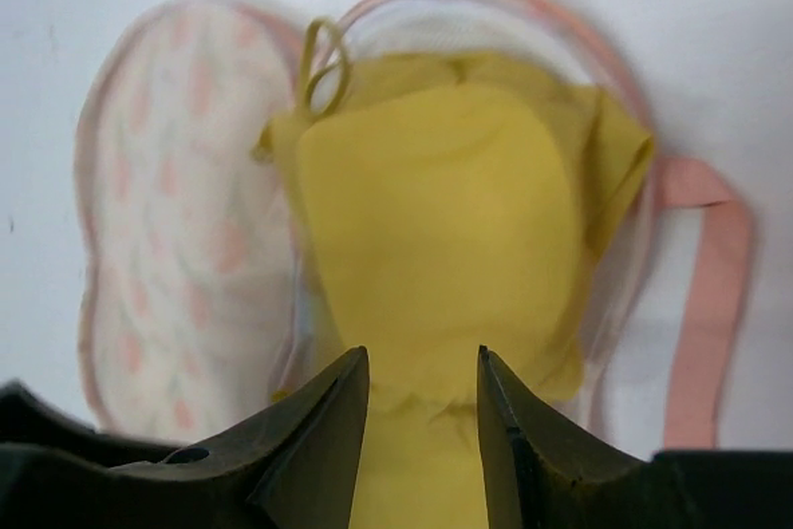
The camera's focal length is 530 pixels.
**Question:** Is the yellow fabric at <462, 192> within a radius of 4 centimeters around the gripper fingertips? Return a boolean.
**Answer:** false

